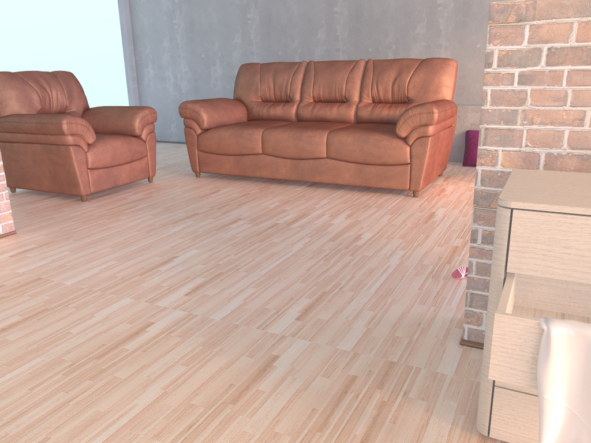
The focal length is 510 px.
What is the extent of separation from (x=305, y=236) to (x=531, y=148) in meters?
1.54

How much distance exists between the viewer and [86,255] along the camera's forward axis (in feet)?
8.58

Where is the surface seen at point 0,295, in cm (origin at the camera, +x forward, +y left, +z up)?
(216, 124, -31)

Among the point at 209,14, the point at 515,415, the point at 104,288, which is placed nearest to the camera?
the point at 515,415

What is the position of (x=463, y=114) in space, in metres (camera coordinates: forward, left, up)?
(4.81, -1.58, 1.01)

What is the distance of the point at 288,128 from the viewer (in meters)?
3.98

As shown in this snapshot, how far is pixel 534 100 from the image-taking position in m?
1.42

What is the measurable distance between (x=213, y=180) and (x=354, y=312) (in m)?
2.68

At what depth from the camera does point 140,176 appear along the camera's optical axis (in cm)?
416

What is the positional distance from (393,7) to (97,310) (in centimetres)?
424

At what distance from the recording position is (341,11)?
525cm

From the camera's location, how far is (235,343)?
1.74 meters

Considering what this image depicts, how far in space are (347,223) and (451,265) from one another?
82cm

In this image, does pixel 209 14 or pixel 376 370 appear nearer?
pixel 376 370

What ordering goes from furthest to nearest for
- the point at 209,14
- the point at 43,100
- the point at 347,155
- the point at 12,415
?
1. the point at 209,14
2. the point at 43,100
3. the point at 347,155
4. the point at 12,415

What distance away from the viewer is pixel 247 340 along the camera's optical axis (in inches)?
69.2

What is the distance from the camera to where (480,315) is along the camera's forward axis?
1650mm

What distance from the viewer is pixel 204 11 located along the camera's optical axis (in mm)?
5977

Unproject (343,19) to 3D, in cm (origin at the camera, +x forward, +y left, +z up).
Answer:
(526, -49, 207)

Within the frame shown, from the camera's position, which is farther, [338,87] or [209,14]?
[209,14]

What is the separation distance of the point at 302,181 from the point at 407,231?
1496 mm

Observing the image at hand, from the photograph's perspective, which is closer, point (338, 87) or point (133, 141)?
point (133, 141)

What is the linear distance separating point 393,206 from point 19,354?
7.82ft
